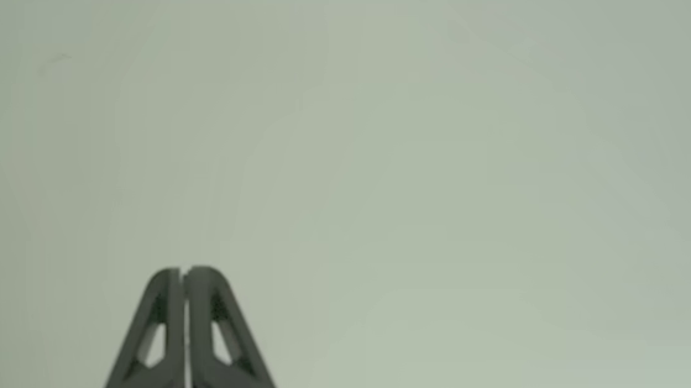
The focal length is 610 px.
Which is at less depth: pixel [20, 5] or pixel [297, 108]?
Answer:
pixel [20, 5]
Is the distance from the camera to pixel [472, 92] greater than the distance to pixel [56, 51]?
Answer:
yes
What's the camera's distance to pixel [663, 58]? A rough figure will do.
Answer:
719 mm
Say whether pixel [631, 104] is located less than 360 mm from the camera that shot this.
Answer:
no
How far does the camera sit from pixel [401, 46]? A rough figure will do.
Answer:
651 mm
